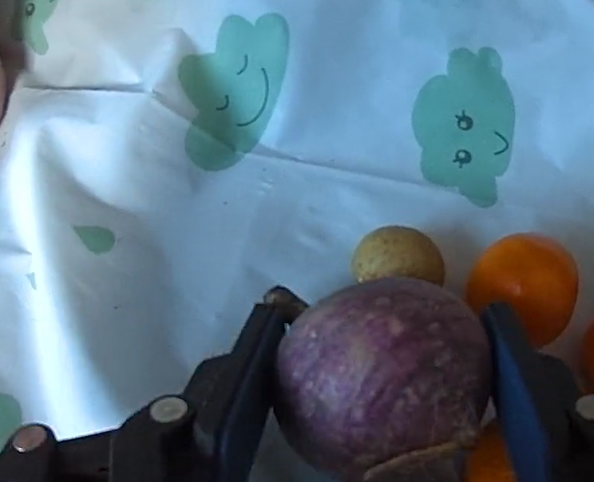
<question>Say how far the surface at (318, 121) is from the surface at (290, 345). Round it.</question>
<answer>11cm.</answer>
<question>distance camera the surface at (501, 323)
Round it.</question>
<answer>10cm.</answer>
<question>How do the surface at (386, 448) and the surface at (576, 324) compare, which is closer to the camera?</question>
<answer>The surface at (386, 448).</answer>
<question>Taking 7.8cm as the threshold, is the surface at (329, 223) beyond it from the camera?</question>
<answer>Yep.</answer>
